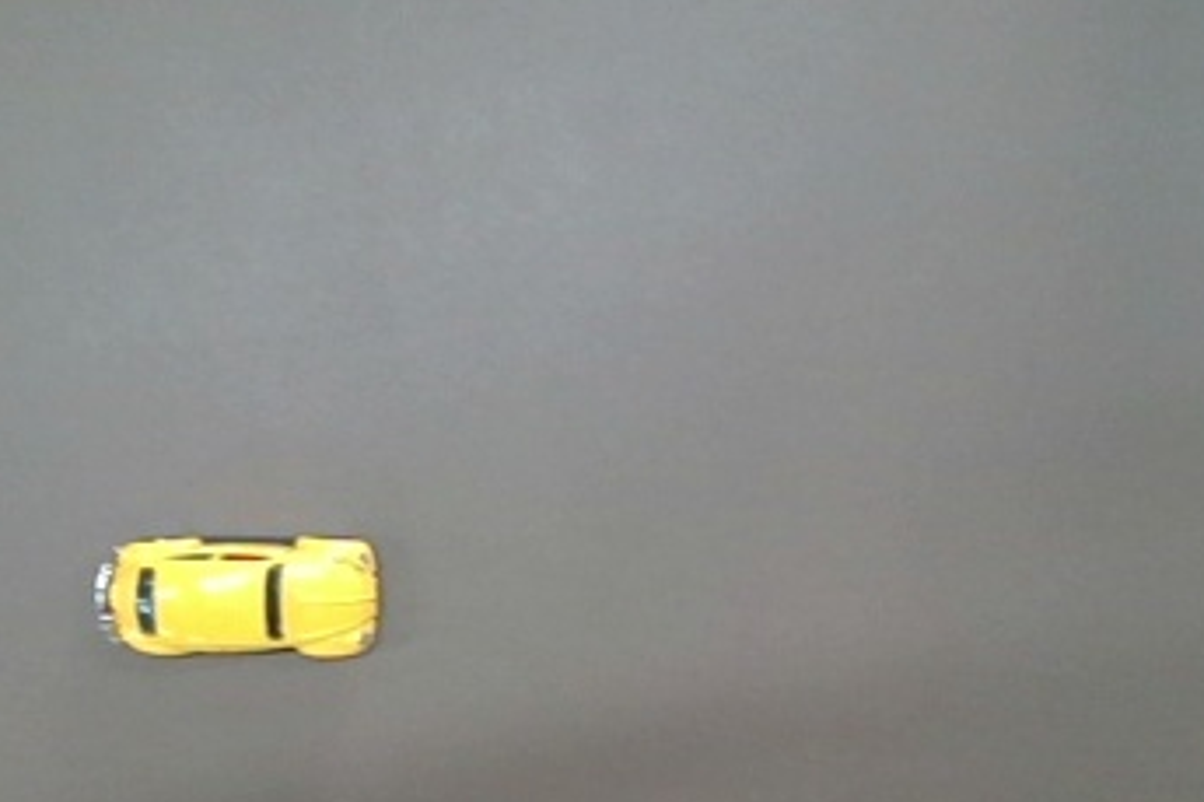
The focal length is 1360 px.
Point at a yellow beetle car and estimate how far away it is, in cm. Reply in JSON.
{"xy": [173, 597], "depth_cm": 52.1}
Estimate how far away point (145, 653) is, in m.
0.554
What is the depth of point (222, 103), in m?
0.532
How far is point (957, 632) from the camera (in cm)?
55.7
